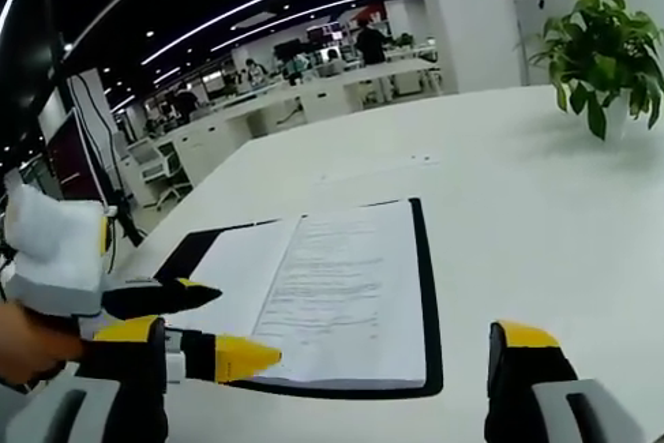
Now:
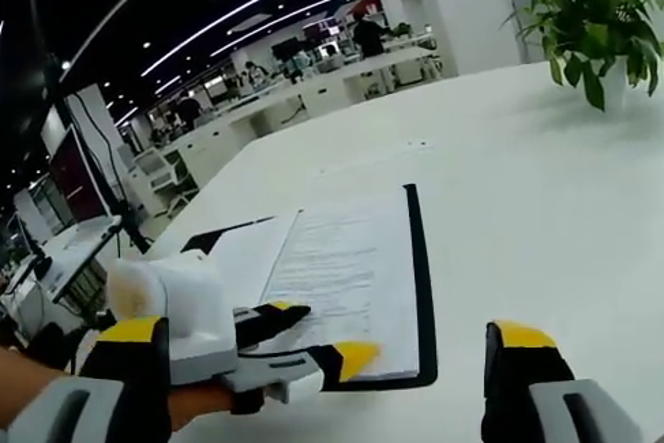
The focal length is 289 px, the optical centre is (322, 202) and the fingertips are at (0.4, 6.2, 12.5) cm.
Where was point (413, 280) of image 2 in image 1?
[419, 292]
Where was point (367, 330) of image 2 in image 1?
[374, 339]
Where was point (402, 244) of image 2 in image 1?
[408, 257]
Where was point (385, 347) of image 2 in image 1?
[392, 357]
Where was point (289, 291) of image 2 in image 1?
[293, 296]
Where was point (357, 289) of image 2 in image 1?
[365, 299]
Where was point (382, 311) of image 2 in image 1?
[389, 321]
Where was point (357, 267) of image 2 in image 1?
[364, 277]
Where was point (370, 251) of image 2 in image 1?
[376, 262]
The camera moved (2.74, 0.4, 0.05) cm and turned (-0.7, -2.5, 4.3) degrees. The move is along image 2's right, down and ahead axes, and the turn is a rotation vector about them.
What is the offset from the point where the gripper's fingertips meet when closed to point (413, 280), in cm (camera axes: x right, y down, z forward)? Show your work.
Same point in image 1: (419, 292)
Lens distortion: too large to triangulate
Estimated depth ≈ 27.6 cm
Right of the camera ≈ 9.3 cm
Down from the camera ≈ 7.9 cm
From the fingertips = (right, down, depth) - fingertips = (9.3, 7.9, 27.6) - (0.4, 6.2, 12.5) = (8.9, 1.7, 15.1) cm
Is that point where the fingertips would close? no
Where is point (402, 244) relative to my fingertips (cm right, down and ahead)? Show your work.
Same point in image 1: (408, 257)
Lens distortion: small
Corrected for the turn = (408, 257) rotated by (0.7, 2.5, -4.3) degrees = (426, 247)
Disparity in x = 426 - 402 = 24 px
Pixels from centre = 426 - 322 = 104 px
Depth = (focal length · move right - pixels from centre · move ahead) / disparity = (289 · 2.74 - 104 · 0.05) / 24 = (791.86 - 5.2) / 24 = 786.66 / 24 = 32.8 cm
Right of the camera ≈ 9.5 cm
Down from the camera ≈ 4.9 cm
From the fingertips = (right, down, depth) - fingertips = (9.5, 4.9, 32.8) - (0.4, 6.2, 12.5) = (9.1, -1.3, 20.3) cm
Is that point where the fingertips would close? no
